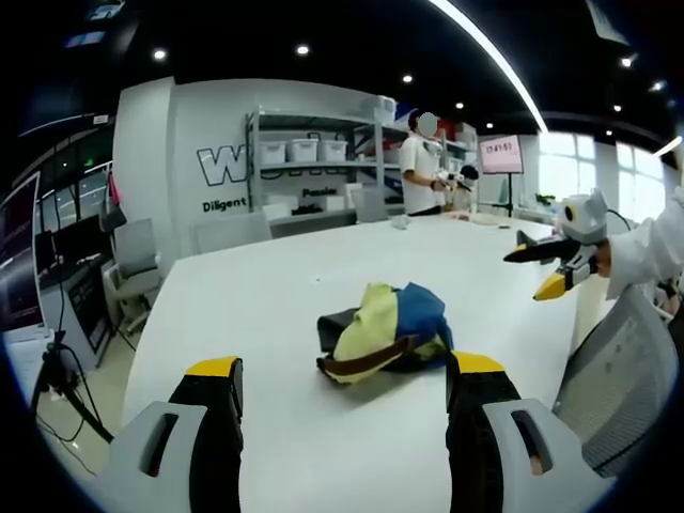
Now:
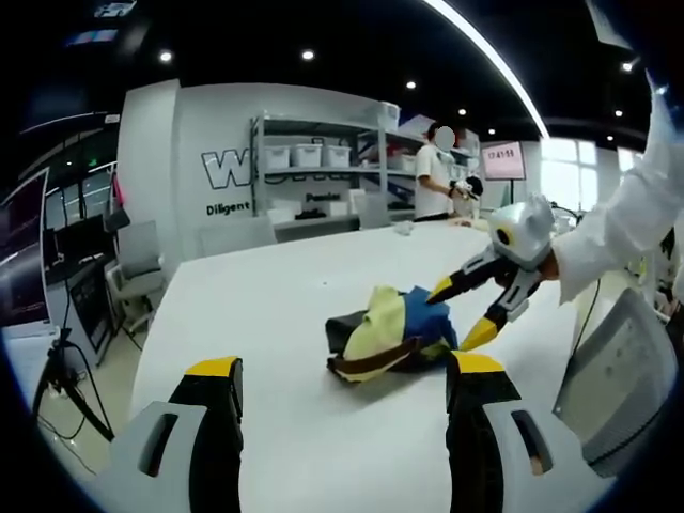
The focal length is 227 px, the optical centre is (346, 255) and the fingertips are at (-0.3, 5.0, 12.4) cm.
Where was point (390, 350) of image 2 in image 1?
[381, 350]
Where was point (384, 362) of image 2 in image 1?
[375, 363]
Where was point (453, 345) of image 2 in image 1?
[448, 344]
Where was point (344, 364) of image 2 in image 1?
[334, 365]
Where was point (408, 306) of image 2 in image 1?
[401, 303]
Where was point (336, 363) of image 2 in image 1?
[325, 364]
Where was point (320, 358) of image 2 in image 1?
[310, 358]
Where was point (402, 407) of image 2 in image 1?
[397, 408]
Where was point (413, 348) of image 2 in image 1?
[405, 348]
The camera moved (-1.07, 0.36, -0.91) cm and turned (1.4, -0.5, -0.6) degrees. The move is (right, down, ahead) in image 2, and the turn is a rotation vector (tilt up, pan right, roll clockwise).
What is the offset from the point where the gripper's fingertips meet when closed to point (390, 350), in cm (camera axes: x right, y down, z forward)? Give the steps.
Match in image 1: (381, 350)
Lens distortion: small
Without the rotation = (381, 350) rotated by (-1.4, 0.5, 0.6) degrees = (382, 357)
Shift in x = 382 - 390 = -8 px, too small to triangulate
Depth ≈ 25.0 cm
Right of the camera ≈ 5.1 cm
Down from the camera ≈ 11.3 cm
Offset = (right, down, depth) - fingertips = (5.1, 11.3, 25.0) - (-0.3, 5.0, 12.4) = (5.4, 6.3, 12.6) cm
Between the fingers? no
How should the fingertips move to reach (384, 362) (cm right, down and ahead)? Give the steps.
Match in image 1: (375, 363)
Lens distortion: small
Without the rotation = (375, 363) rotated by (-1.4, 0.5, 0.6) degrees = (376, 370)
Shift in x = 376 - 384 = -8 px, too small to triangulate
Depth ≈ 24.6 cm
Right of the camera ≈ 4.4 cm
Down from the camera ≈ 12.7 cm
Offset = (right, down, depth) - fingertips = (4.4, 12.7, 24.6) - (-0.3, 5.0, 12.4) = (4.7, 7.7, 12.2) cm
Between the fingers? no
